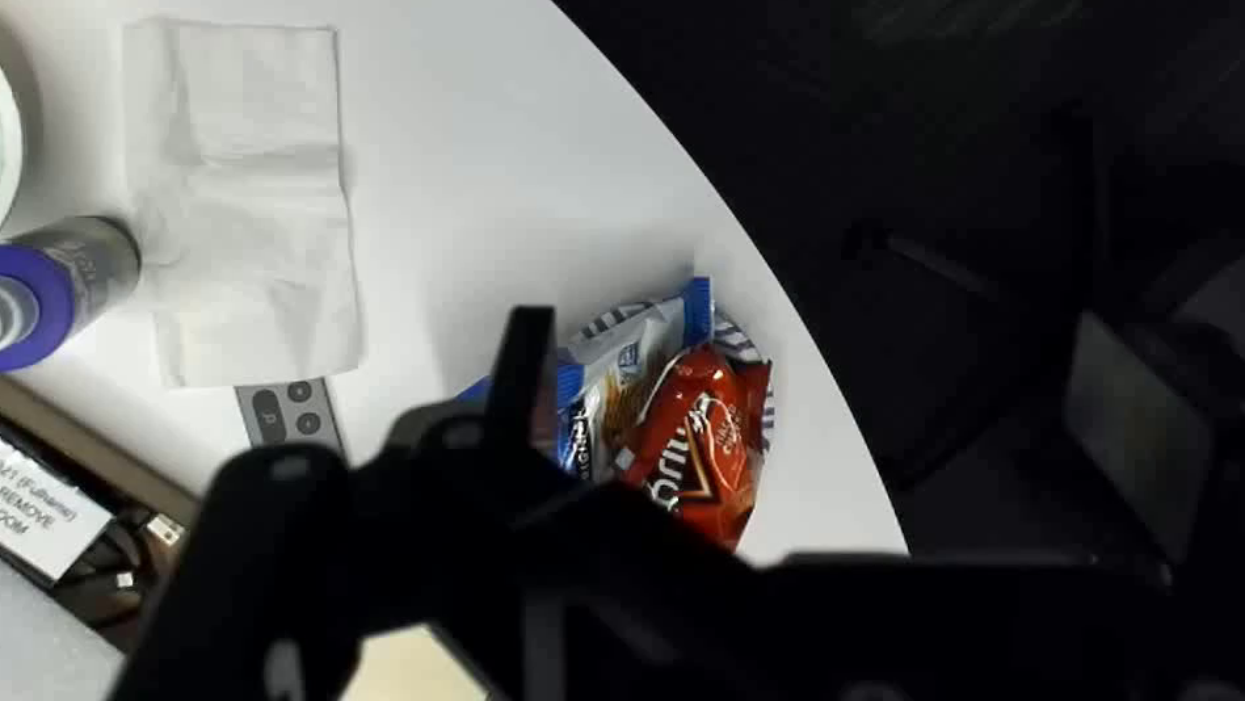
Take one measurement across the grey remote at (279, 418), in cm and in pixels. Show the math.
Real span: about 4.8 cm
Endpoints: (244, 422), (332, 413)
Apparent span = sqrt((332 - 244)^2 + (422 - 413)^2) = 88 px
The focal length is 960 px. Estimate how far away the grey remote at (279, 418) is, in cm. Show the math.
Depth = focal length * real span / apparent span = 960 * 4.8 / 88 = 52.4 cm
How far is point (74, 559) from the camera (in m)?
0.492
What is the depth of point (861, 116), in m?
1.502
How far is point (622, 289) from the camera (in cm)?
59.2
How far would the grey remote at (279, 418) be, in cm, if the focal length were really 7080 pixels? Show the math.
Depth = focal length * real span / apparent span = 7080 * 4.8 / 88 = 386.2 cm
